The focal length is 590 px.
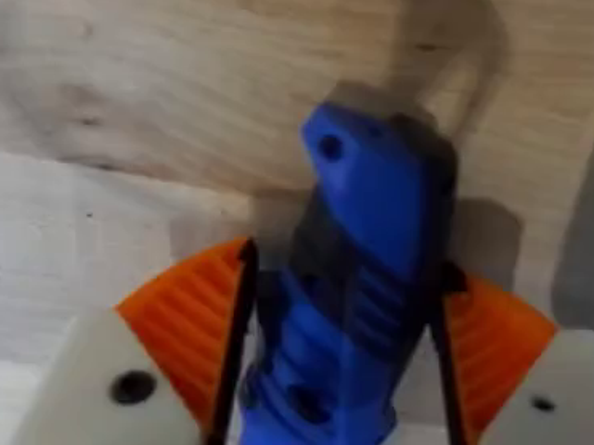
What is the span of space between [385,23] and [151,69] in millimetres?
69

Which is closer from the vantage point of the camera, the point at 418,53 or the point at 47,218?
the point at 418,53

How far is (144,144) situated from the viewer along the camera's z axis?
18.8 centimetres

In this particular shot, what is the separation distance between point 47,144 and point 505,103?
14.2 centimetres

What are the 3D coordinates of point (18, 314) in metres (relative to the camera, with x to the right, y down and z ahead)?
(-0.104, 0.035, 0.226)

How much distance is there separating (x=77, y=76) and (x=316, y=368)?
11.5cm

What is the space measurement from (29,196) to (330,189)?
10.3cm

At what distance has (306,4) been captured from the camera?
0.16 meters

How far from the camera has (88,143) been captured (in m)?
0.19

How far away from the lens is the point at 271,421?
19.4 cm

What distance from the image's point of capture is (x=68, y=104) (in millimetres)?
184

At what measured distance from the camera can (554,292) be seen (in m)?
0.20

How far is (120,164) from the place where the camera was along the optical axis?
19.2 cm

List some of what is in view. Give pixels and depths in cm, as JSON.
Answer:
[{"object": "stubby bright blue plastic-handled screwdriver", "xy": [348, 280], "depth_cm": 17.5}]

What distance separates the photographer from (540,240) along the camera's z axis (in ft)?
0.63

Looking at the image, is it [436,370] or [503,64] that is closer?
[503,64]

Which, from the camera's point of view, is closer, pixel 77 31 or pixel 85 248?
pixel 77 31

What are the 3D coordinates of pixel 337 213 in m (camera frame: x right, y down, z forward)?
(0.012, -0.003, 0.173)
